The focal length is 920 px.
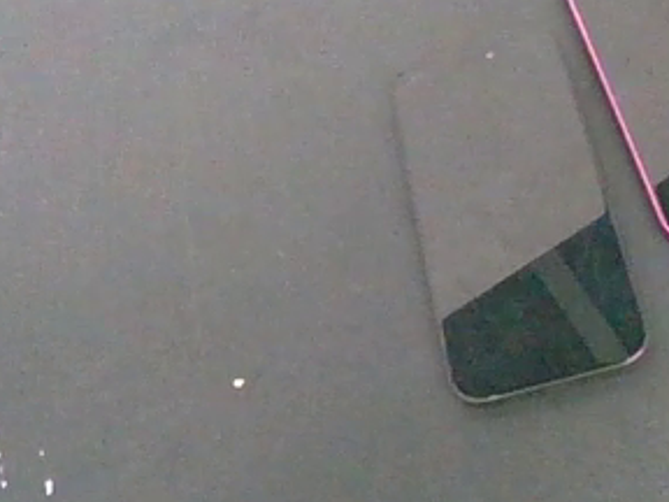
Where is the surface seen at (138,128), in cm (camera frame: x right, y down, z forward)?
(-8.6, -5.4, 42.2)

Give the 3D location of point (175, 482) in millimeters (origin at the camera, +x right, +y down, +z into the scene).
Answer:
(-57, 84, 337)

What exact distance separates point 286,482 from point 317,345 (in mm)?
51

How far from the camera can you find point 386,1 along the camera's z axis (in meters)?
0.407

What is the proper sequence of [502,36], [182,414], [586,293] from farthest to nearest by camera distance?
[502,36], [182,414], [586,293]

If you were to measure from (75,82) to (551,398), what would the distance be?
27.6 cm

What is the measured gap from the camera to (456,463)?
0.998 feet

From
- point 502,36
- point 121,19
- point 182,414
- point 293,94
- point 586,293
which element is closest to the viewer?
point 586,293

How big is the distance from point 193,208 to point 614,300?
179 millimetres

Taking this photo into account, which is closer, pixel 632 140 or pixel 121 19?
pixel 632 140

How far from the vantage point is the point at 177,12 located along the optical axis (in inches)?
17.63

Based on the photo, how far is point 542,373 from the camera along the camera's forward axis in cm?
30.4

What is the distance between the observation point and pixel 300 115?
1.293 ft

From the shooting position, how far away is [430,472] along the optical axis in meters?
0.306

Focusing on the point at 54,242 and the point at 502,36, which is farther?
the point at 54,242

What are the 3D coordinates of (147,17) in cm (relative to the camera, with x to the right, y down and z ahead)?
(-8.8, -11.2, 45.4)

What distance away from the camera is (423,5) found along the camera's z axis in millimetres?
399

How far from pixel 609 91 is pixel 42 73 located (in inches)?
10.74

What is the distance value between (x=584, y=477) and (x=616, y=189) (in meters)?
0.107

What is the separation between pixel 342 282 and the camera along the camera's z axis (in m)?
0.351

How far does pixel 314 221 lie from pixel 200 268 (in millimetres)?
50

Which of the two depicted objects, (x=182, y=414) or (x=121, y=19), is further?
(x=121, y=19)

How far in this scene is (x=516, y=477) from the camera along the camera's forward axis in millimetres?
295
